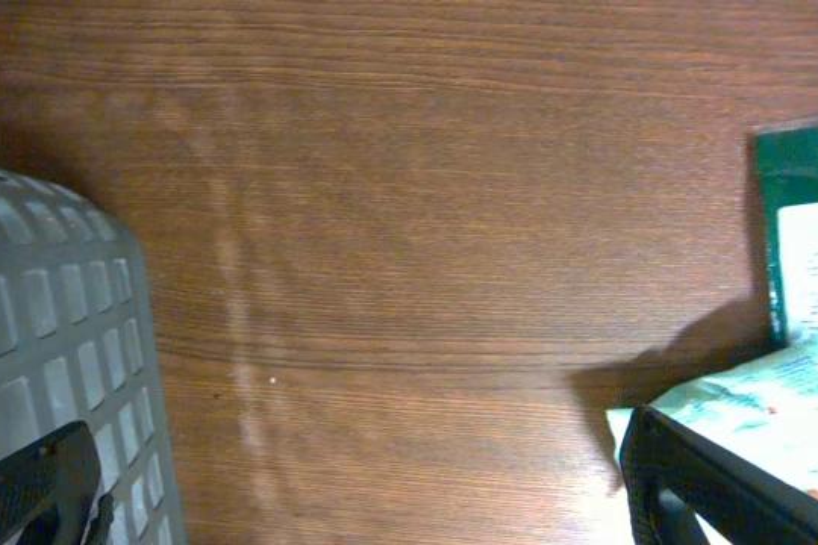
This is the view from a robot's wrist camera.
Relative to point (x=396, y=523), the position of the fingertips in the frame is higher.
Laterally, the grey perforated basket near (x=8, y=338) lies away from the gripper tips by 11.0cm to the left.
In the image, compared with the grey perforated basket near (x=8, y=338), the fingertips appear lower.
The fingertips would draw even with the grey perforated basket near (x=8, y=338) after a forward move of 6.2cm.
